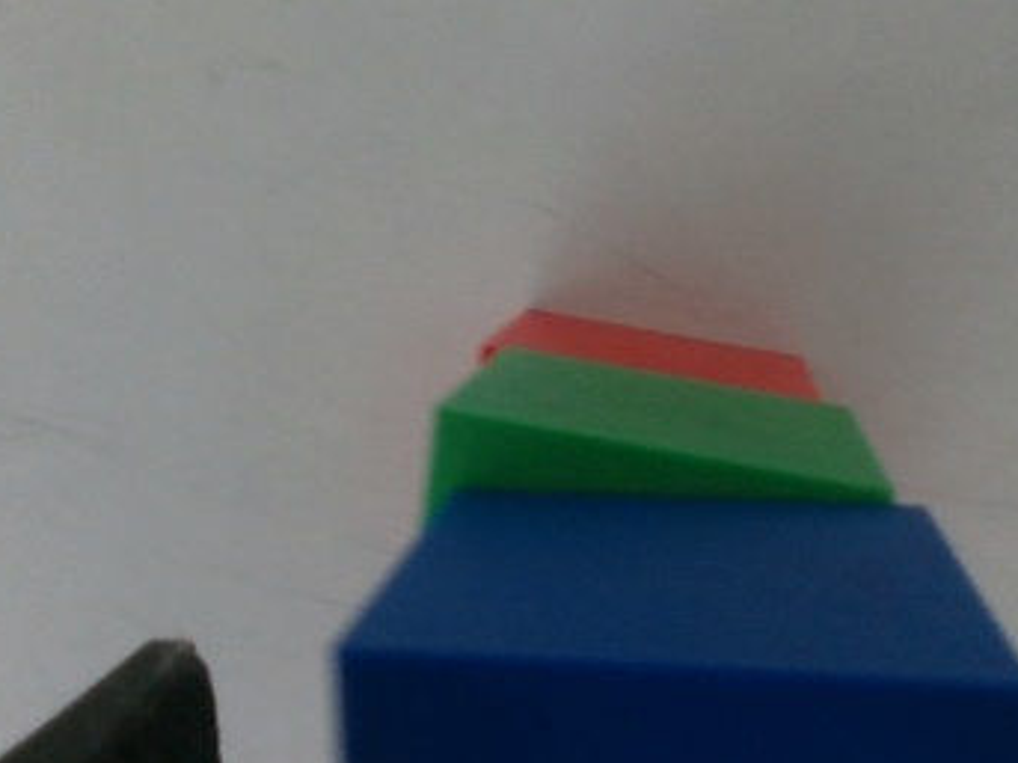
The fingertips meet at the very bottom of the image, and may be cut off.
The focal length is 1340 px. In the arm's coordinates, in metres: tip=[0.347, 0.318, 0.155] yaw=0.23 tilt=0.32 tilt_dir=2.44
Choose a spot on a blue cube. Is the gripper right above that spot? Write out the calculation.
Blue cube: pixel (690, 696)
Going straight down, the gripper lands at: (602, 741)
Error right in the image ≈ 0.008 m
Error up in the image ≈ 0.007 m
Image right, in the arm's axes = (cos(yaw), sin(yaw)) = (cos(0.23), sin(0.23)) = (0.974, 0.228)
Image up, in the arm's axes = (-sin(yaw), cos(yaw)) = (-0.228, 0.974)
Move = error right · image right + error up · image up = 0.008 · (0.974, 0.228) + 0.007 · (-0.228, 0.974) = (0.006, 0.009) m
New position = tip + move = (0.347, 0.318) + (0.006, 0.009) = (0.353, 0.327) m
Length of the move = √(0.006² + 0.009²) = 0.011 m
Lined up (within 0.02 m)? 0.011 < 0.02, so yes
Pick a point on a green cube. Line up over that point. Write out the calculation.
Green cube: pixel (559, 426)
Going straight down, the gripper lands at: (602, 741)
Error right in the image ≈ -0.012 m
Error up in the image ≈ 0.022 m
Image right, in the arm's axes = (cos(yaw), sin(yaw)) = (cos(0.23), sin(0.23)) = (0.974, 0.228)
Image up, in the arm's axes = (-sin(yaw), cos(yaw)) = (-0.228, 0.974)
Move = error right · image right + error up · image up = -0.012 · (0.974, 0.228) + 0.022 · (-0.228, 0.974) = (-0.017, 0.019) m
New position = tip + move = (0.347, 0.318) + (-0.017, 0.019) = (0.330, 0.337) m
Length of the move = √((-0.017)² + 0.019²) = 0.025 m
Lined up before the move (within 0.02 m)? 0.025 ≥ 0.02, so no
